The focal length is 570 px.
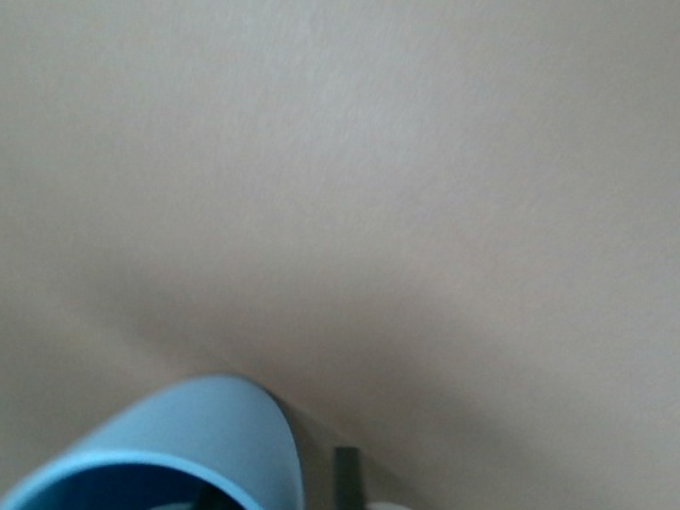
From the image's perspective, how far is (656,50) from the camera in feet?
0.691

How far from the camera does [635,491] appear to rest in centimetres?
23.4

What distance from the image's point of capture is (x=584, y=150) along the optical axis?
0.217m

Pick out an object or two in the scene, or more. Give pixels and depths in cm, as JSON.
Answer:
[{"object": "blue cup", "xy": [180, 442], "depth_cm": 13.7}]

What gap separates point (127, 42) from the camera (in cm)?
21.3

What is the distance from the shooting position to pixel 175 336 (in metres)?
0.229

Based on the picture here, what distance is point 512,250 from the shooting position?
22.4 cm

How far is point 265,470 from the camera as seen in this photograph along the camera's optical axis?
14.8 cm

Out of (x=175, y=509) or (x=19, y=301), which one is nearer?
(x=175, y=509)

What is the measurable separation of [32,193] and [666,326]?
0.847 feet

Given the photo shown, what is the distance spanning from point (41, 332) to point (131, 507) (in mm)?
93

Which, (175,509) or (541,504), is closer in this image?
(175,509)

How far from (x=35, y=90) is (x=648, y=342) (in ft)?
0.861

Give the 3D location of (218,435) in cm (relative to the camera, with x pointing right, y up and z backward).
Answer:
(-3.3, -4.9, -15.1)

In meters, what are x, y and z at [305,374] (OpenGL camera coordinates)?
(-0.014, -0.049, -0.229)

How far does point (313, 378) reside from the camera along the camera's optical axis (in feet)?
0.754

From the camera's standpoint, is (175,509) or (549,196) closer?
(175,509)
